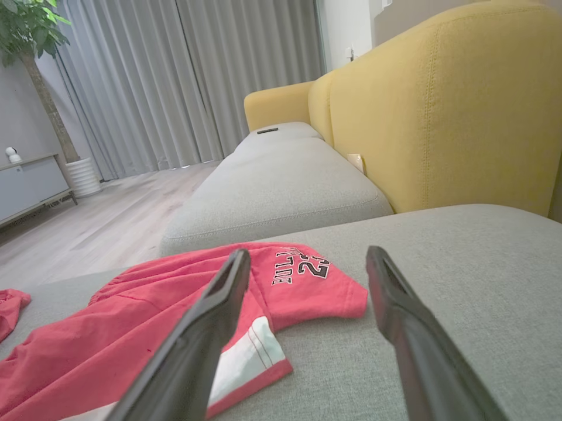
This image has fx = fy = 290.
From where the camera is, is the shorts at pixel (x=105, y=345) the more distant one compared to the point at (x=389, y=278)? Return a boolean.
True
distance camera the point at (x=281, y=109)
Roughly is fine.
Around 279 centimeters.
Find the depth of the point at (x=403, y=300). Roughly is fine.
Around 8 centimeters.
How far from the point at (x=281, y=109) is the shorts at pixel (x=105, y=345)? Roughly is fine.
Around 278 centimeters.
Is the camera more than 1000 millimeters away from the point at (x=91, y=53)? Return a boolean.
True
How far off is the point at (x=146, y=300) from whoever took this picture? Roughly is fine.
Around 26 centimeters.
